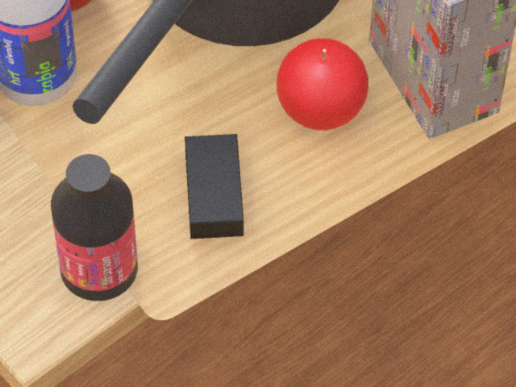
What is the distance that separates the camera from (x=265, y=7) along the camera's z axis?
1.50 m

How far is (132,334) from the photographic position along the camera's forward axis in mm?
2116

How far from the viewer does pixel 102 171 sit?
1333 mm

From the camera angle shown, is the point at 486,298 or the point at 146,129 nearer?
the point at 146,129

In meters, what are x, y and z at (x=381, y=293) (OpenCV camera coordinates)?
(0.133, 0.108, 2.145)

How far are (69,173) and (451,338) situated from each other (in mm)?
867

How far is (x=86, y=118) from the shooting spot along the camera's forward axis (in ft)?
4.51

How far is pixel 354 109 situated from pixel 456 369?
2.252 ft

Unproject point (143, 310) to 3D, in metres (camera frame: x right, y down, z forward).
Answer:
(-0.081, 0.083, 1.418)

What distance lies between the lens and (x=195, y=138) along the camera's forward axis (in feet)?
4.83

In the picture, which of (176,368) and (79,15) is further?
(176,368)

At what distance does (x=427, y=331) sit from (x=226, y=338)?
0.698ft

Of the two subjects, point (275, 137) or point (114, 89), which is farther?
point (275, 137)

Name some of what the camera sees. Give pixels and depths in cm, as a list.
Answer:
- bottle (94, 230): 134.7 cm

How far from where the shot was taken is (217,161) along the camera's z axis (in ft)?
4.79

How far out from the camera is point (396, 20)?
1.47 metres

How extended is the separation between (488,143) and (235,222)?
866 mm

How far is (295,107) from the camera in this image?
1467 mm
